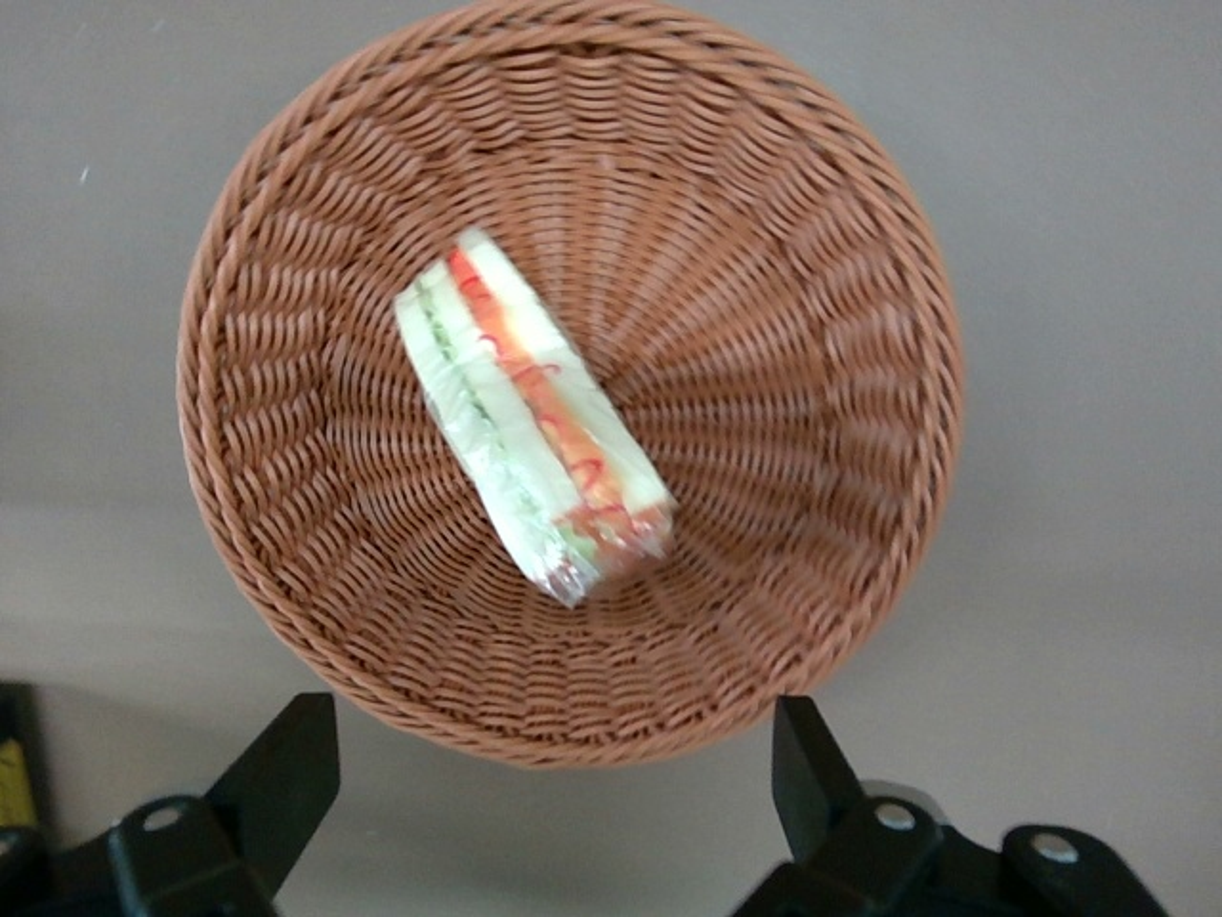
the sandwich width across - 0.049m
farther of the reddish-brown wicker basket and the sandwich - the reddish-brown wicker basket
